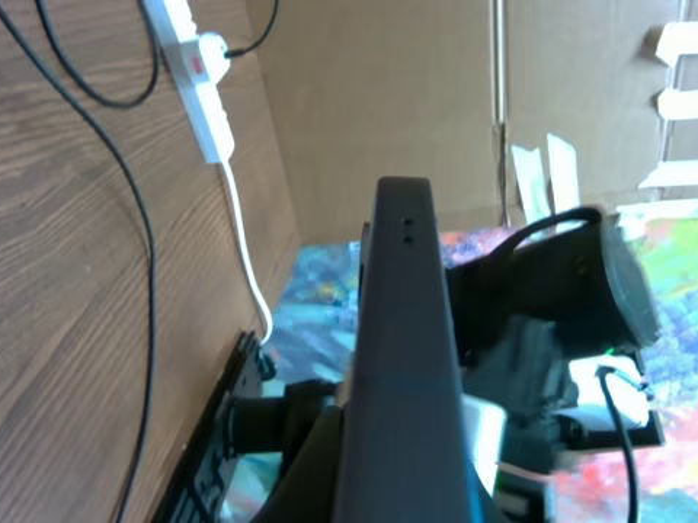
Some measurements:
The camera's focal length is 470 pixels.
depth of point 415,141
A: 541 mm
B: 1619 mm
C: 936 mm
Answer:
C: 936 mm
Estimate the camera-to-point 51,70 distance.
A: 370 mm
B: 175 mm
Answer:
A: 370 mm
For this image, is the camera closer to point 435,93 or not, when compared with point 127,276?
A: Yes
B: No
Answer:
B: No
